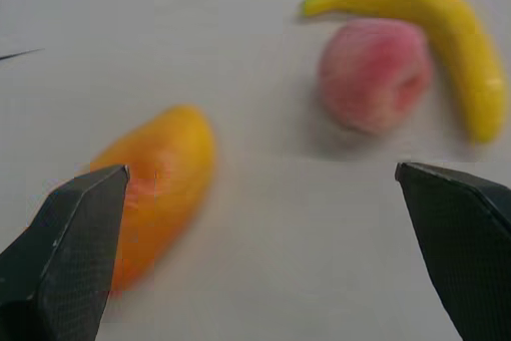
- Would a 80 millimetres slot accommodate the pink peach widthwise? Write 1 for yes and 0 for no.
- 1
